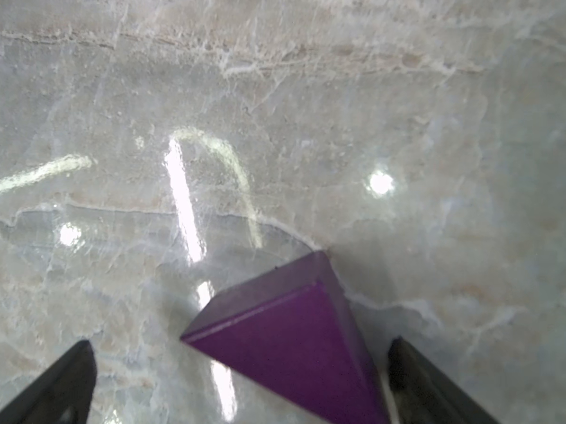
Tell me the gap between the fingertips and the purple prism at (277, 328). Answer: approximately 0.9 in
